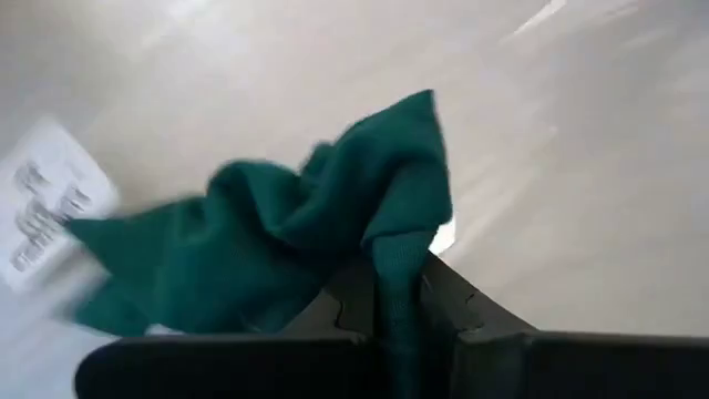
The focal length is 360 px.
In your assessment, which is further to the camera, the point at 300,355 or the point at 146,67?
the point at 146,67

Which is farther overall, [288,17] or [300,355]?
[288,17]

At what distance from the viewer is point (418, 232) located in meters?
0.090

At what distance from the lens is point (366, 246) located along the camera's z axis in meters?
0.095

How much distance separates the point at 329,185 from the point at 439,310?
1.76 inches

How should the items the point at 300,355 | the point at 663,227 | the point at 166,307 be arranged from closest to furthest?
the point at 300,355, the point at 166,307, the point at 663,227

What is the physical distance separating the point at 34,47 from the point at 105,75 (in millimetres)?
31

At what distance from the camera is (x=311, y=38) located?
168 mm

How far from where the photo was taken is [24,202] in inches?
5.02

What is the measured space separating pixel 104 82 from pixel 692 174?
27.6 cm

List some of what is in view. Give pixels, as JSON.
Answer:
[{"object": "dark teal towel", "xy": [277, 244]}]

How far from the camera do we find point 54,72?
0.144 m

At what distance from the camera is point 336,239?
103 millimetres

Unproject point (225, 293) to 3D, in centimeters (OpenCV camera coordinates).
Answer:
(-3.9, 2.7, 10.7)

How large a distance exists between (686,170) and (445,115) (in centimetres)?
12.7

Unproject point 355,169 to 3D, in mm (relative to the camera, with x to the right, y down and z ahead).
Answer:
(-1, -9, 97)

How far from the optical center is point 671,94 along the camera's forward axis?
0.633 feet

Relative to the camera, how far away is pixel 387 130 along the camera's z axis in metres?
0.095
